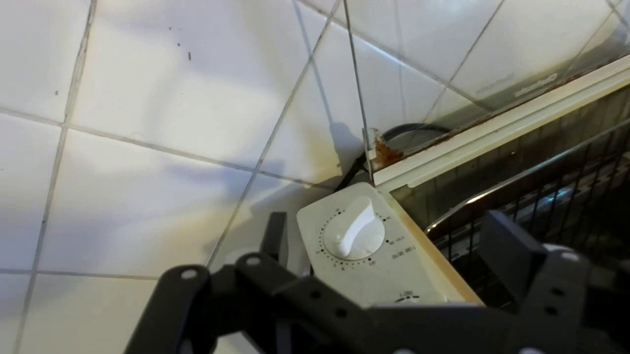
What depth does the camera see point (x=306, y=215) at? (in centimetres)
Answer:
around 26.3cm
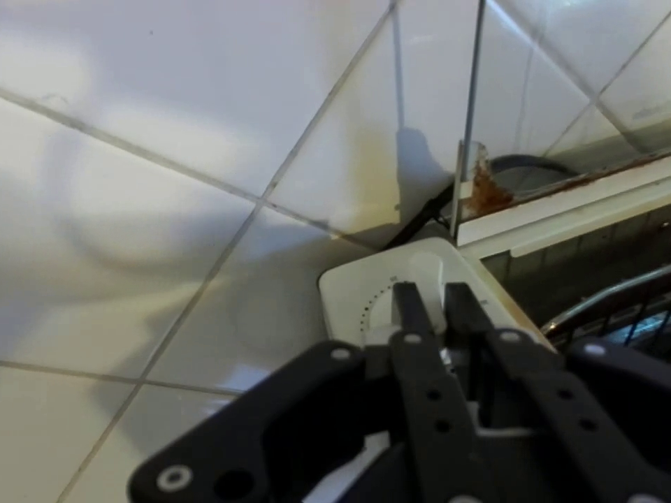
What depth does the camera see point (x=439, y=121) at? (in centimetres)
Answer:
around 21.4cm
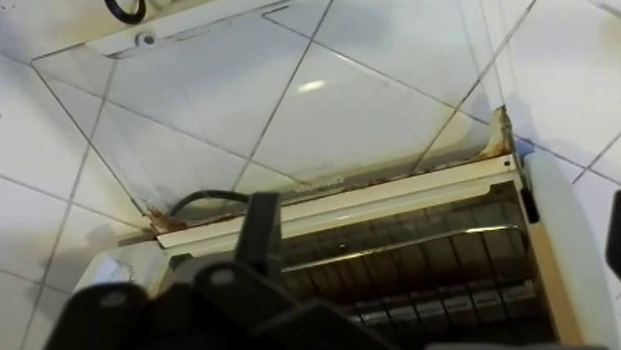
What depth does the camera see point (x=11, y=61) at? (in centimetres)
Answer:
around 43.0cm
